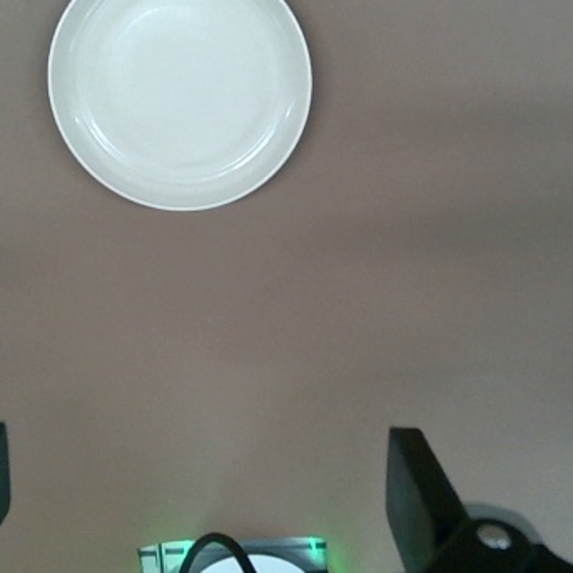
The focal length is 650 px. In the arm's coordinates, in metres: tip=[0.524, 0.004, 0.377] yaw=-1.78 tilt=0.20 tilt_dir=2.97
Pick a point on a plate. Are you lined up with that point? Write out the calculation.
Plate: pixel (181, 74)
Going straight down, the gripper lands at: (224, 135)
Gap right in the picture ≈ -0.033 m
Gap up in the picture ≈ 0.049 m
Picture right, in the arm's axes = (cos(yaw), sin(yaw)) = (cos(-1.78), sin(-1.78)) = (-0.208, -0.978)
Picture up, in the arm's axes = (-sin(yaw), cos(yaw)) = (0.978, -0.208)
Move = gap right × picture right + gap up × picture up = -0.033 × (-0.208, -0.978) + 0.049 × (0.978, -0.208) = (0.055, 0.022) m
Goal = tip + move = (0.524, 0.004) + (0.055, 0.022) = (0.579, 0.026) m
Length of the move = √(0.055² + 0.022²) = 0.059 m
Lined up (within 0.02 m)? 0.059 ≥ 0.02, so no
